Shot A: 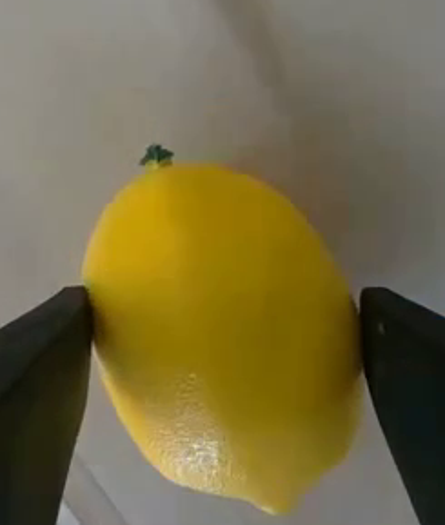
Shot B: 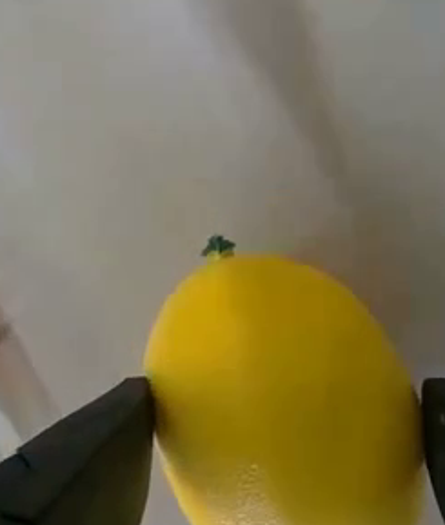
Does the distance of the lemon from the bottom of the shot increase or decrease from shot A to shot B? Decrease.
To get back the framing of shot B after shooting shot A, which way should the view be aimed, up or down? Up.
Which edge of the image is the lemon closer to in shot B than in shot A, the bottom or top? Bottom.
